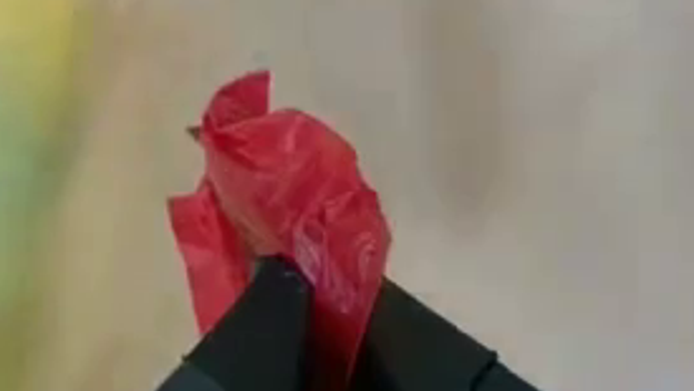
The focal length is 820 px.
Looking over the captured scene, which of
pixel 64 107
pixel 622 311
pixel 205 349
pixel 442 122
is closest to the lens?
pixel 205 349

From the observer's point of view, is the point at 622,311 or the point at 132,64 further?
the point at 132,64

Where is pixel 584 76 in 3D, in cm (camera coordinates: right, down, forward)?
(7.5, -3.8, 27.2)

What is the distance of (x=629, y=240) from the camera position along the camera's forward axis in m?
0.244

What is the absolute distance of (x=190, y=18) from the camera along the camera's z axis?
0.310 meters

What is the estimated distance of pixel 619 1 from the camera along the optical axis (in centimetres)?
28.4

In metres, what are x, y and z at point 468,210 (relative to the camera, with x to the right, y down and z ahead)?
(0.036, 0.004, 0.256)

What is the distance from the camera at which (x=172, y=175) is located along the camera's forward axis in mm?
277

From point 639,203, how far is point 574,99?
4.0 cm

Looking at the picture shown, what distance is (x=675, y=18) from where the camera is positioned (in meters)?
0.277

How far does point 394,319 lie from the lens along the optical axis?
3.46 inches

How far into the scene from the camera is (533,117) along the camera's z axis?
267mm

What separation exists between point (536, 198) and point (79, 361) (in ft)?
0.487

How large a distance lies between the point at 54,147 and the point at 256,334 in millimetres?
233

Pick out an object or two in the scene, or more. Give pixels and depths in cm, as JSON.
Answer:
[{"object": "flat red packet", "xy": [286, 203], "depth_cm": 10.4}]

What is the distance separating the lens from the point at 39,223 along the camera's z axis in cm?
27.6

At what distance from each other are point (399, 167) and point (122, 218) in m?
0.094

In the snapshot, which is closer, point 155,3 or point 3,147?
point 3,147
